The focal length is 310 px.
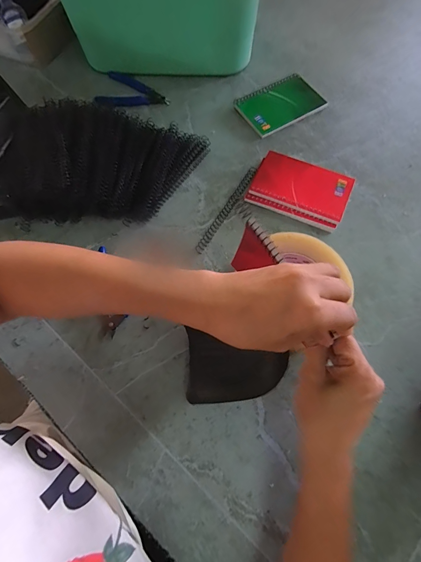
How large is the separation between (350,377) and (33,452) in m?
0.239

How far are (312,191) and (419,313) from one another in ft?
0.684

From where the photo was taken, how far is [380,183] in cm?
46.8

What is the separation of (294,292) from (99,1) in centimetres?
54.3

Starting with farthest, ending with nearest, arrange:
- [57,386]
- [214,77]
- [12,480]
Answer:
[214,77] > [57,386] > [12,480]

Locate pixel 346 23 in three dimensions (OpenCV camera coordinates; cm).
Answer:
(27.0, -51.1, 62.2)

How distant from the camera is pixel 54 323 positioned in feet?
1.287

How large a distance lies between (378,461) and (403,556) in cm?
8.0

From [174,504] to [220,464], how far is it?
6.0 centimetres

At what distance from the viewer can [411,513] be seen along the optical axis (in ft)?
1.022

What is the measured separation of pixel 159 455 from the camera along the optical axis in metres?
0.336

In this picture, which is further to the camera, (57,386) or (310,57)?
(310,57)

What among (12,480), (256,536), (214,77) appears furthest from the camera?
(214,77)

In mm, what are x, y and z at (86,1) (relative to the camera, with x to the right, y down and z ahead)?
(-184, -417, 467)

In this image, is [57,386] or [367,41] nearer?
[57,386]

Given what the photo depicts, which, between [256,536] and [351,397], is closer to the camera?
[351,397]

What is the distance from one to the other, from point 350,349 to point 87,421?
0.291 meters

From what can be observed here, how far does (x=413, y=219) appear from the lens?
44.0cm

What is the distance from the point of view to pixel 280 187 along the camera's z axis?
0.440m

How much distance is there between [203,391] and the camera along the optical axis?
333 millimetres

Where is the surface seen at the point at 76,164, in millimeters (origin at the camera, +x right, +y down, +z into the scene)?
(-176, -153, 412)

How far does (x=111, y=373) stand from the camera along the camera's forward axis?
0.370 metres

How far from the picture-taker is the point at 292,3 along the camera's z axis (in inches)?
25.46
